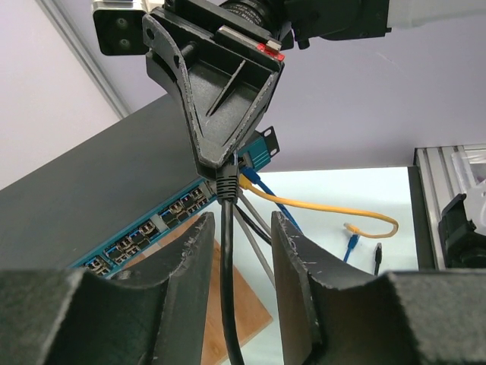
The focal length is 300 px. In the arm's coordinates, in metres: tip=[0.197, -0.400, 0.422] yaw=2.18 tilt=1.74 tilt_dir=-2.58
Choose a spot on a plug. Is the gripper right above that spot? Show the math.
Plug: at (226, 182)
Where the gripper would land: below the picture
Error right in the picture: about -0.010 m
Error up in the picture: about 0.030 m
Picture right, in the arm's axes = (cos(yaw), sin(yaw)) = (cos(2.18), sin(2.18)) = (-0.572, 0.820)
Picture up, in the arm's axes = (-sin(yaw), cos(yaw)) = (-0.820, -0.572)
Move = error right * picture right + error up * picture up = -0.010 * (-0.572, 0.820) + 0.030 * (-0.820, -0.572) = (-0.019, -0.025) m
Target = tip + move = (0.197, -0.400) + (-0.019, -0.025) = (0.178, -0.425) m
Distance to move = sqrt((-0.019)^2 + (-0.025)^2) = 0.031 m
Lined up (within 0.02 m)? 0.031 >= 0.02, so no
